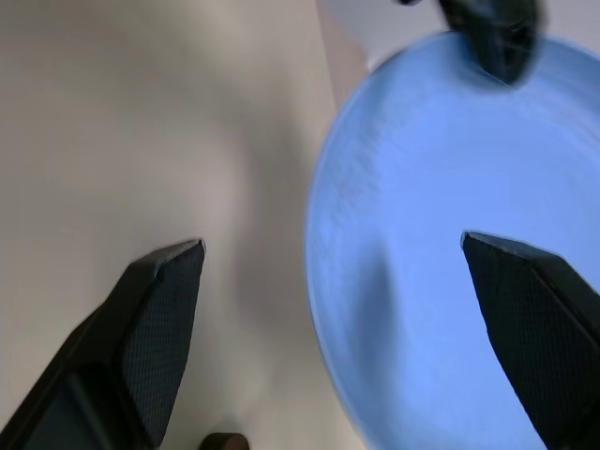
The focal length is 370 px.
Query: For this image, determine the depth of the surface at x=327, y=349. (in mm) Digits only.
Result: 112
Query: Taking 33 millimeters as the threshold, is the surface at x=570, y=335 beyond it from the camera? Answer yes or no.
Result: yes
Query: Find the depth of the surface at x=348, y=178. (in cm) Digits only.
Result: 13.3
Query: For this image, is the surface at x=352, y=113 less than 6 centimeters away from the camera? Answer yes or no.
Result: no
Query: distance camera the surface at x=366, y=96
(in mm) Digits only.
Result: 136
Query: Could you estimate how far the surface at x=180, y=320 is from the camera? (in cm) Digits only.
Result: 8.2
